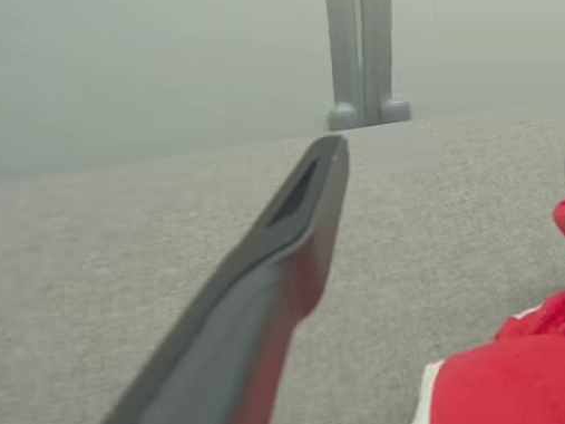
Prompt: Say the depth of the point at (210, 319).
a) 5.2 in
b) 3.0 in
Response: b) 3.0 in

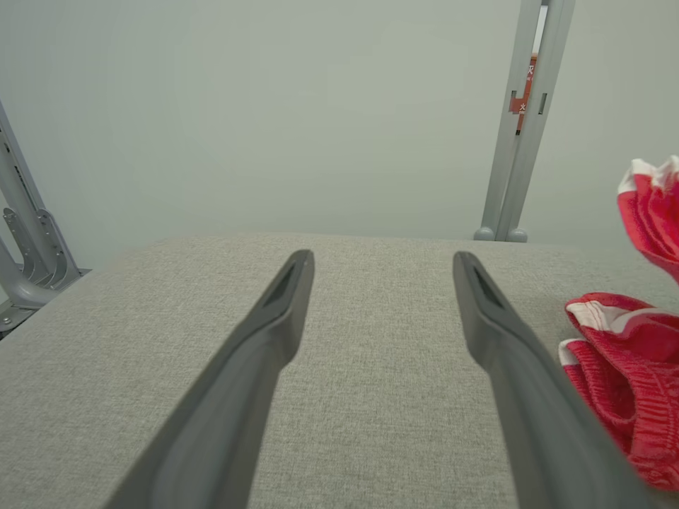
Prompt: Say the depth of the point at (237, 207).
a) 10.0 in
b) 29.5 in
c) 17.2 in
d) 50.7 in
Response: b) 29.5 in

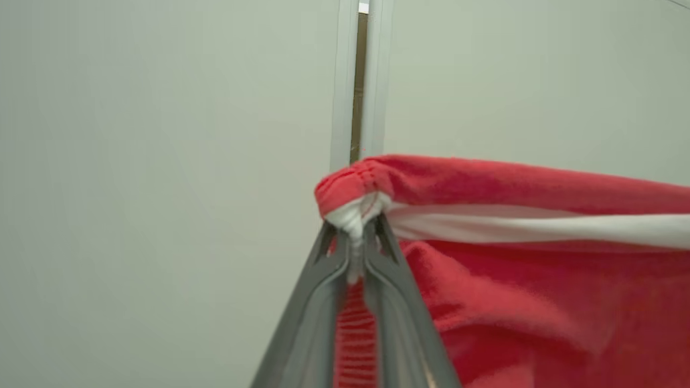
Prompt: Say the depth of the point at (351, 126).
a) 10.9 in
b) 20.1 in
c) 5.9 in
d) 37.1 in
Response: b) 20.1 in

